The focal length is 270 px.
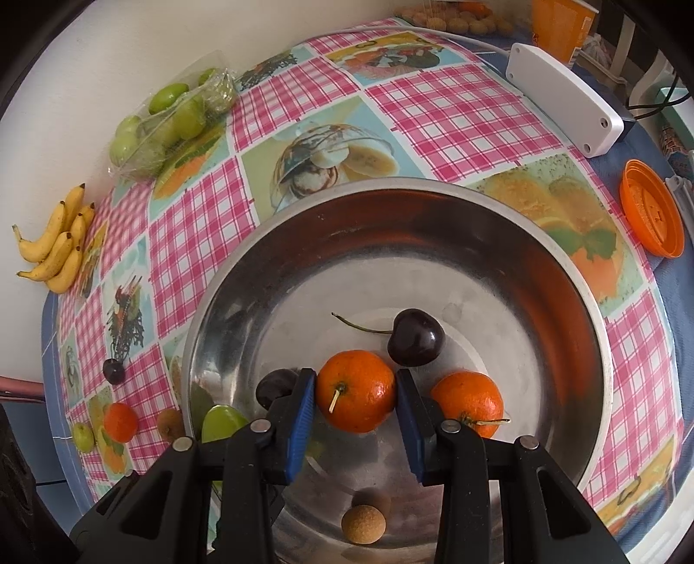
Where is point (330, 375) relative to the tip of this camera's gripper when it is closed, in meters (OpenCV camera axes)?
(-0.011, -0.006, -0.016)

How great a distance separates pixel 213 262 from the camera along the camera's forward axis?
18.0cm

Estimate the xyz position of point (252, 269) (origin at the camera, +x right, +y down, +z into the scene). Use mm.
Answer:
(-55, -20, 139)

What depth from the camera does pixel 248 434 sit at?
7.4cm

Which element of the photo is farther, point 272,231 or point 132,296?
point 132,296

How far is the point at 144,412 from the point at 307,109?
0.31 metres

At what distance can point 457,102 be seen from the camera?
155 millimetres

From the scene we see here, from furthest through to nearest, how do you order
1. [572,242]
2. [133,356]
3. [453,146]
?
[133,356], [453,146], [572,242]

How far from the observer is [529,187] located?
0.13 m

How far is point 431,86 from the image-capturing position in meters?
0.16

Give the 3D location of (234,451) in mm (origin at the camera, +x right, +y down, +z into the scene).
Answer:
(-35, 43, 65)

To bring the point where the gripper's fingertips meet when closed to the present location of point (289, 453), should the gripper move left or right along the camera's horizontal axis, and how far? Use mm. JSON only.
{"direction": "left", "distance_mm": 20}

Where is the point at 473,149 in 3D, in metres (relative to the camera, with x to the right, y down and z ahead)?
(0.084, -0.108, 0.147)

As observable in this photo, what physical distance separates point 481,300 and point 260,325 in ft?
0.42

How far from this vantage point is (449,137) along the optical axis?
15.3cm

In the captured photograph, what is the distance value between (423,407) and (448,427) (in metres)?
0.01

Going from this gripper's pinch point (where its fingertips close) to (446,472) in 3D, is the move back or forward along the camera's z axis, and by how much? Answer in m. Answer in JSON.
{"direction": "back", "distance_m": 0.065}

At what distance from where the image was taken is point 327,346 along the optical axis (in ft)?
0.49

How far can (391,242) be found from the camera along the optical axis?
0.14 metres

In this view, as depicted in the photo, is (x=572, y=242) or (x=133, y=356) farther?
(x=133, y=356)

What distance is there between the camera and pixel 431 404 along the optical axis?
0.09 m

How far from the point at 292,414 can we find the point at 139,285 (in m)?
0.23

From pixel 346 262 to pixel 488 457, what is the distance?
120mm

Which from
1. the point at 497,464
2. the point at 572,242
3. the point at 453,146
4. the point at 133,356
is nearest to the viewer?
the point at 497,464

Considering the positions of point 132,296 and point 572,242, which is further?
point 132,296

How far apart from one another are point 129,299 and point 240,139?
195 mm

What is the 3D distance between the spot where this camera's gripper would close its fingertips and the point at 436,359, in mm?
44
